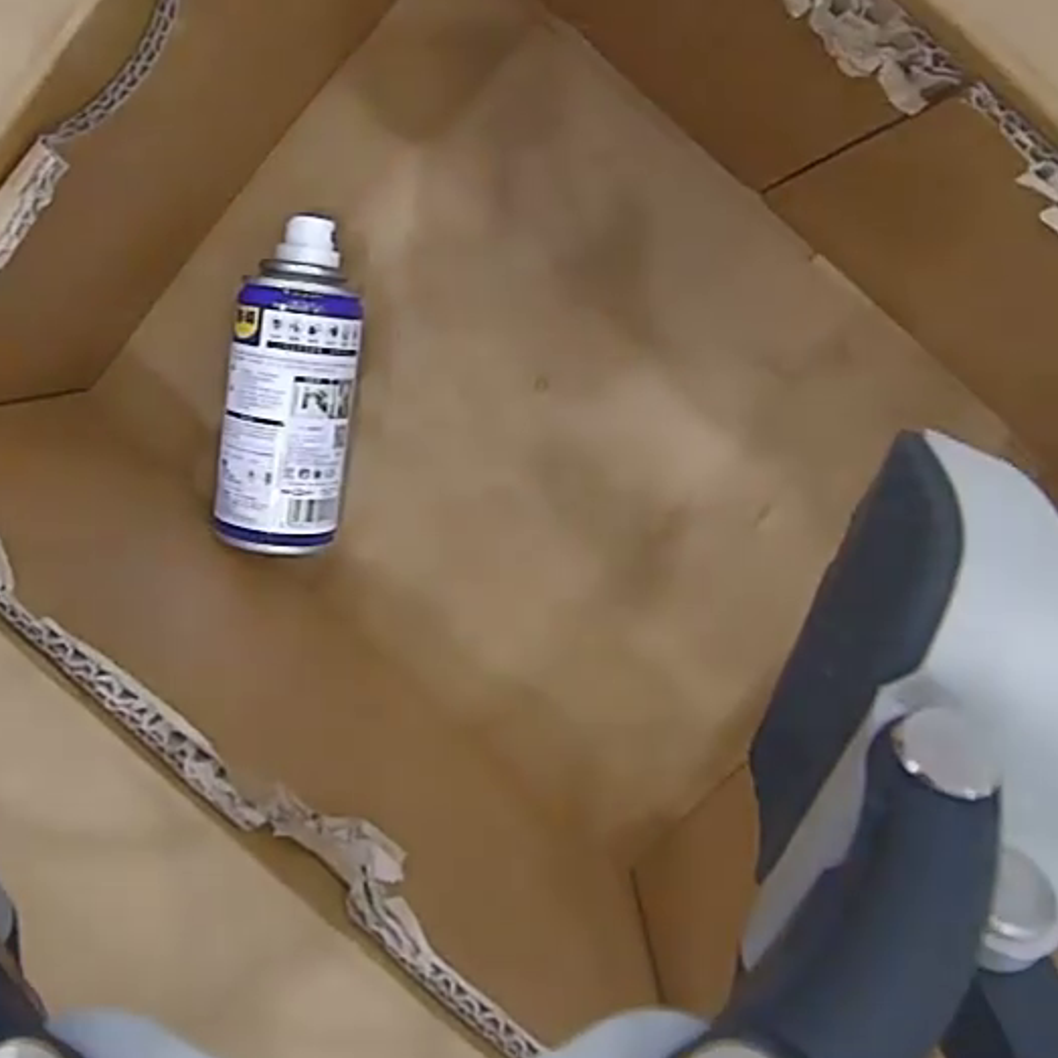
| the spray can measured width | 4.5 centimeters |
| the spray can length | 11.6 centimeters |
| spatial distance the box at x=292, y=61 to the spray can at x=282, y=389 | 10.7 centimeters |
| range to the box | 31.8 centimeters |
